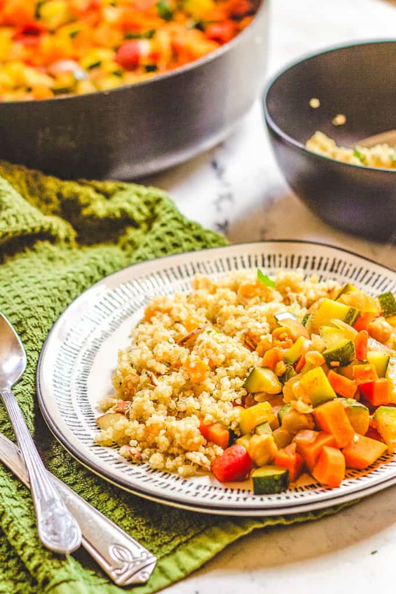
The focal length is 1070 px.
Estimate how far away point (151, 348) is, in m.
0.701
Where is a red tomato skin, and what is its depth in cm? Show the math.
Location: (232, 464)
Endpoints: (216, 477), (247, 452)
Size in pixels = sqrt((247 - 216)**2 + (477 - 452)**2) = 40 px
Physical size ~ 2.3 cm
Distance from the camera = focal length * physical size / size in pixels = 1070 * 2.3 / 40 = 61.5 cm
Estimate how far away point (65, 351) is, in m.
0.727
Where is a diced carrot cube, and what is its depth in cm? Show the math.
Location: (335, 421)
Endpoints: (324, 403), (348, 443)
Size in pixels = sqrt((348 - 324)**2 + (443 - 403)**2) = 47 px
Physical size ~ 2.7 cm
Distance from the camera = focal length * physical size / size in pixels = 1070 * 2.7 / 47 = 61.5 cm
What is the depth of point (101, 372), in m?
0.718
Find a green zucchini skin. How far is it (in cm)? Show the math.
Location: (270, 480)
Endpoints: (252, 482), (288, 477)
Size in pixels = sqrt((288 - 252)**2 + (482 - 477)**2) = 36 px
Physical size ~ 2.0 cm
Distance from the camera = focal length * physical size / size in pixels = 1070 * 2.0 / 36 = 59.4 cm
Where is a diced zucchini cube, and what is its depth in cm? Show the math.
Location: (317, 386)
Endpoints: (308, 371), (326, 401)
Size in pixels = sqrt((326 - 308)**2 + (401 - 371)**2) = 35 px
Physical size ~ 2.1 cm
Distance from the camera = focal length * physical size / size in pixels = 1070 * 2.1 / 35 = 64.2 cm
